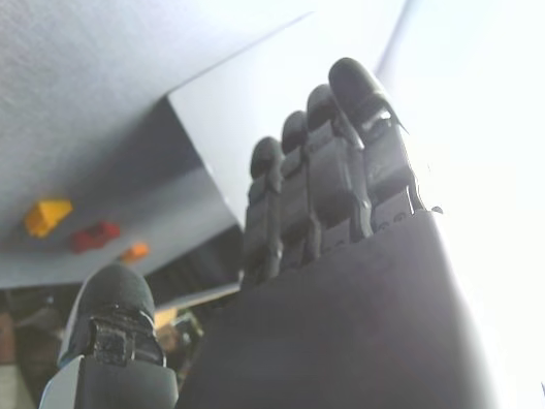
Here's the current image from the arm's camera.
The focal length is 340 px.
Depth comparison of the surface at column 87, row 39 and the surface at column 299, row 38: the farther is the surface at column 299, row 38.
